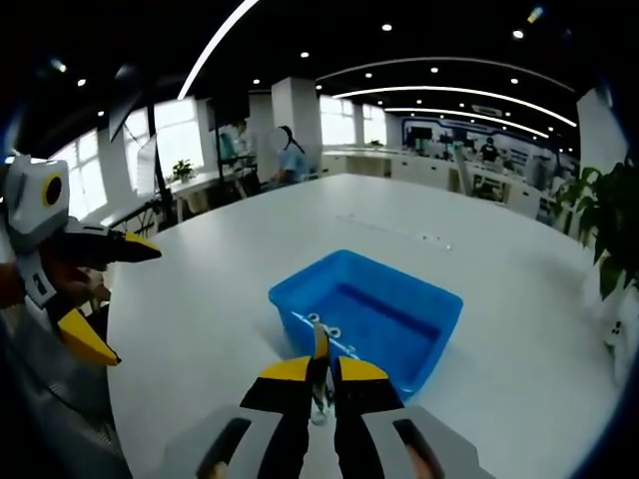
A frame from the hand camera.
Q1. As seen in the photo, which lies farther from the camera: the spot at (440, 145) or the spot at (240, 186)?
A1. spot at (440, 145)

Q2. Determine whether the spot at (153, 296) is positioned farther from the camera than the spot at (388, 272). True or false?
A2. True.

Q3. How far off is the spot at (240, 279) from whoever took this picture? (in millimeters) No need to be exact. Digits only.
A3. 318

